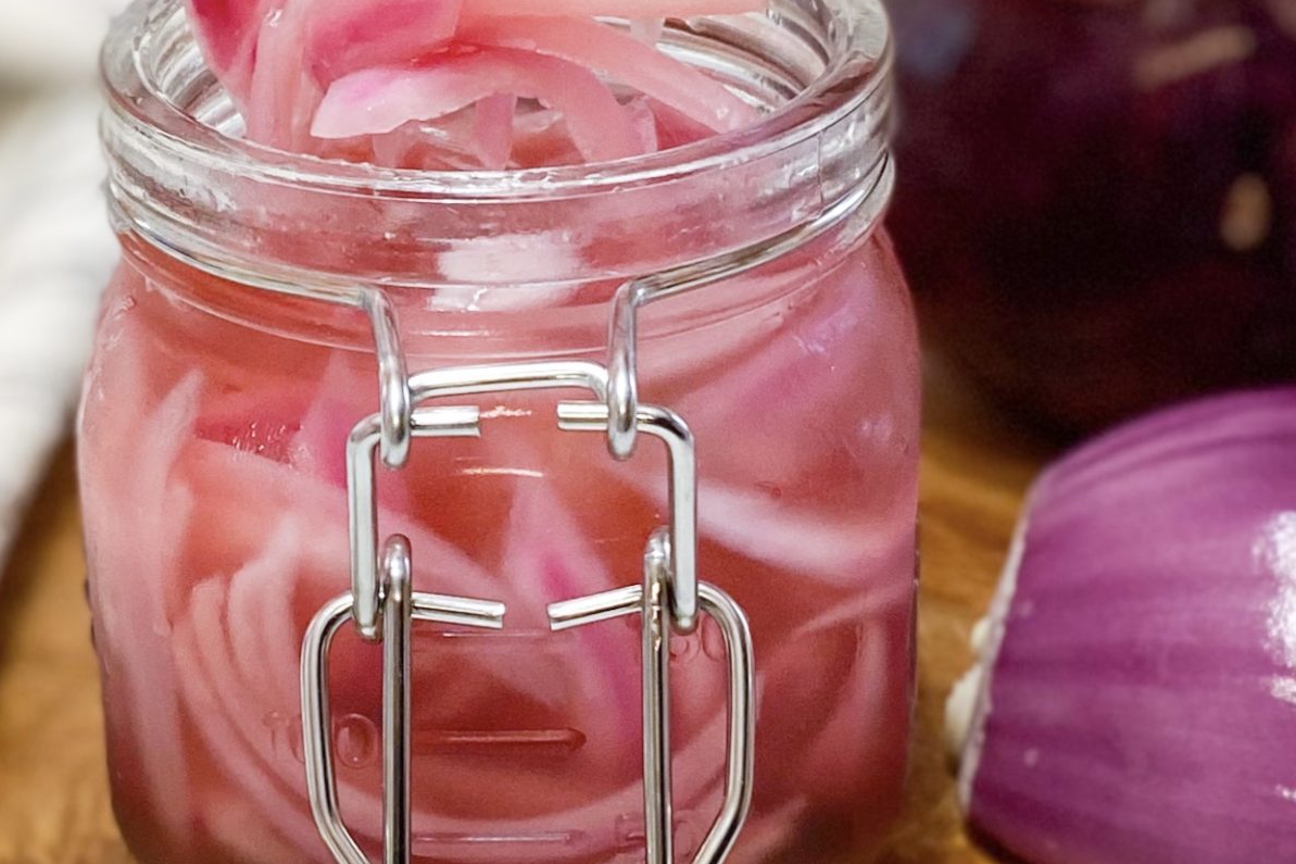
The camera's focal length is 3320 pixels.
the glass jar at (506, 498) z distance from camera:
0.37 meters
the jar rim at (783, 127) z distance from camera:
0.38 meters
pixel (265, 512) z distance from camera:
0.37 meters
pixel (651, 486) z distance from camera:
0.37 meters
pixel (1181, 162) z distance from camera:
0.46 meters
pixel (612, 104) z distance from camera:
0.38 meters
